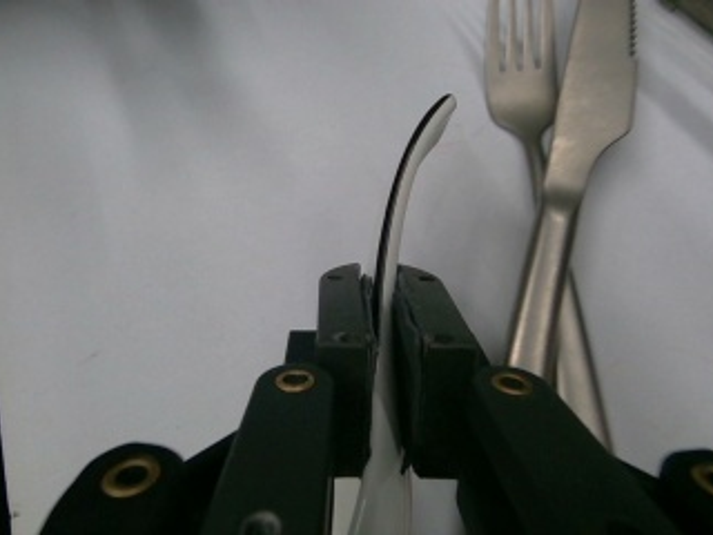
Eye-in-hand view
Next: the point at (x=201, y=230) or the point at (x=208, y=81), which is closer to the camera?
the point at (x=201, y=230)

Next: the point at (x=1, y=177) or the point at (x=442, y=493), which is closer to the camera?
the point at (x=442, y=493)

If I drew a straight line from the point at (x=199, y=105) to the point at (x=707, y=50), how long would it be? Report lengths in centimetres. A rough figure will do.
approx. 18cm

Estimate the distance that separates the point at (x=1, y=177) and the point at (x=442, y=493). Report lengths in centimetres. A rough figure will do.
approx. 20cm

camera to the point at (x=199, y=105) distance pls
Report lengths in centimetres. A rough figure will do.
approx. 19cm

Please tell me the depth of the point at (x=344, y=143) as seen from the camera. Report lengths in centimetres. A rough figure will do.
approx. 17cm

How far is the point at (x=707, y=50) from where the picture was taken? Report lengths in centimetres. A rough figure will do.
approx. 17cm

